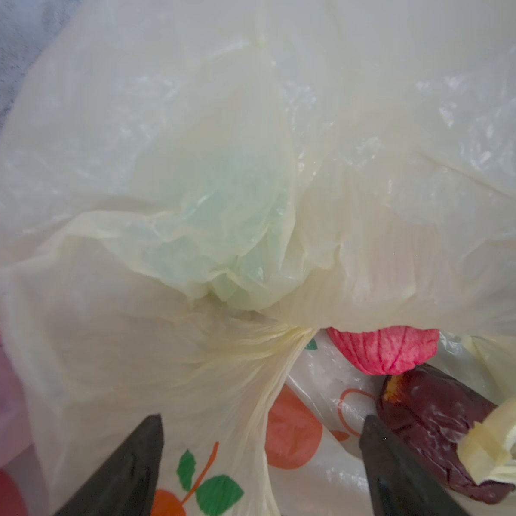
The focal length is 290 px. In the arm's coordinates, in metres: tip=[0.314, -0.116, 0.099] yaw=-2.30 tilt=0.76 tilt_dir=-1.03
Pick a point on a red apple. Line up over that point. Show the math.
Red apple: pixel (388, 353)
Where the gripper would land: (226, 387)
Error right in the image ≈ 0.080 m
Error up in the image ≈ 0.019 m
Image right, in the arm's axes = (cos(yaw), sin(yaw)) = (cos(-2.30), sin(-2.30)) = (-0.666, -0.746)
Image up, in the arm's axes = (-sin(yaw), cos(yaw)) = (0.746, -0.666)
Move = error right × image right + error up × image up = 0.080 × (-0.666, -0.746) + 0.019 × (0.746, -0.666) = (-0.039, -0.072) m
Goal = tip + move = (0.314, -0.116) + (-0.039, -0.072) = (0.275, -0.188) m
Length of the move = √((-0.039)² + (-0.072)²) = 0.082 m
Lined up before moving (within 0.02 m)? 0.082 ≥ 0.02, so no
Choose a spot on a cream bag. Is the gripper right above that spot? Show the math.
Cream bag: pixel (168, 133)
Where the gripper would land: (226, 387)
Error right in the image ≈ -0.035 m
Error up in the image ≈ 0.078 m
Image right, in the arm's axes = (cos(yaw), sin(yaw)) = (cos(-2.30), sin(-2.30)) = (-0.666, -0.746)
Image up, in the arm's axes = (-sin(yaw), cos(yaw)) = (0.746, -0.666)
Move = error right × image right + error up × image up = -0.035 × (-0.666, -0.746) + 0.078 × (0.746, -0.666) = (0.081, -0.026) m
Goal = tip + move = (0.314, -0.116) + (0.081, -0.026) = (0.395, -0.142) m
Length of the move = √(0.081² + (-0.026)²) = 0.085 m
Lined up (within 0.02 m)? 0.085 ≥ 0.02, so no
